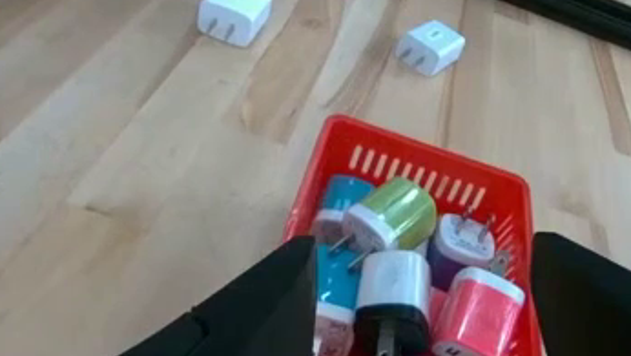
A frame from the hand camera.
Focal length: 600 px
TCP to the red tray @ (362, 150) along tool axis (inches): 7.9
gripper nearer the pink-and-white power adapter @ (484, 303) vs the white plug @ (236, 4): pink-and-white power adapter
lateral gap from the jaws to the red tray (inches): left by 0.9
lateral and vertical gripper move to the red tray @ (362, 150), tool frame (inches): left by 0.9, down by 1.9
